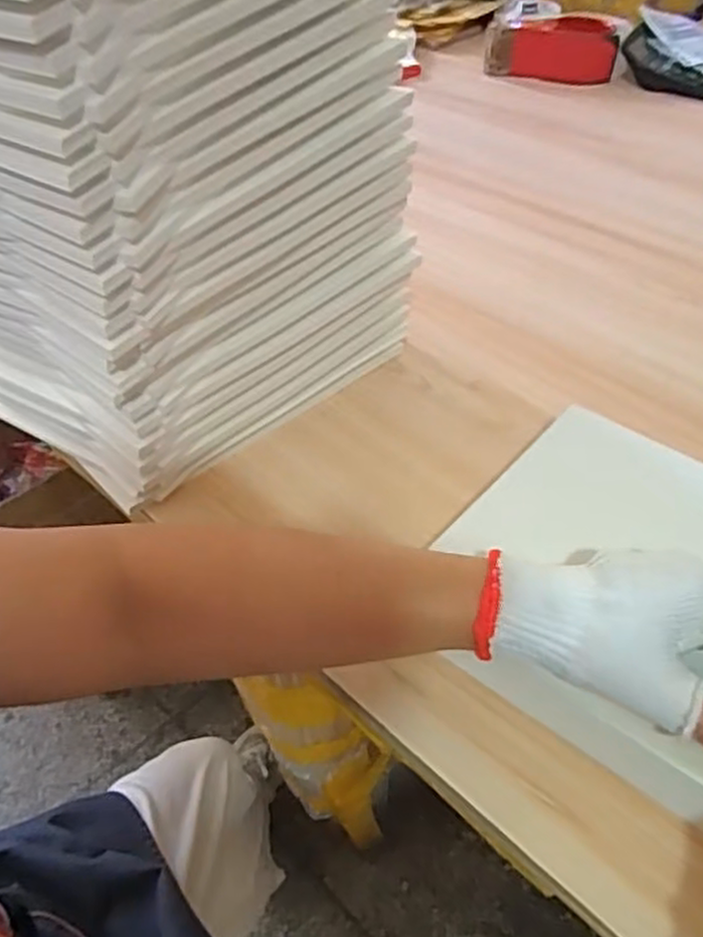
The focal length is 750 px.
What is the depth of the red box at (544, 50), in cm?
98.0
